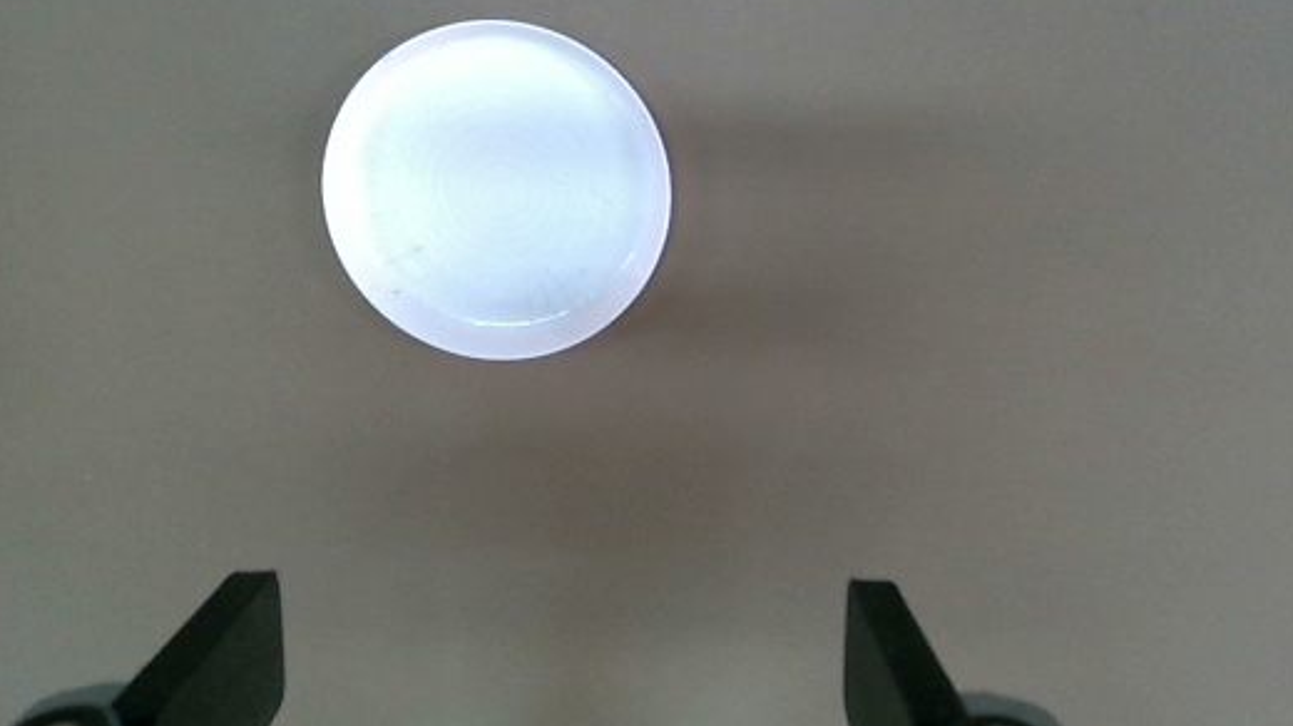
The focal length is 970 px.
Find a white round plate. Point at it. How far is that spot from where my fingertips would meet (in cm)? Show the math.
Where the fingertips would meet: pixel (572, 603), depth ≈ 16.4 cm
White round plate: pixel (496, 187), depth ≈ 52.6 cm
Forward = object depth − fingertip depth = 52.6 − 16.4 = 36.2 cm
Right of the fingertips ≈ -6.5 cm
Down from the fingertips ≈ -9.6 cm
Straight-line distance = √(forward² + right² + down²) = √(36.2² + (-6.5)² + (-9.6)²) = 38.0 cm
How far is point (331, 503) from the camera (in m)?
0.58
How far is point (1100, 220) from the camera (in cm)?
53.3
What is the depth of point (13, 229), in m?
0.54
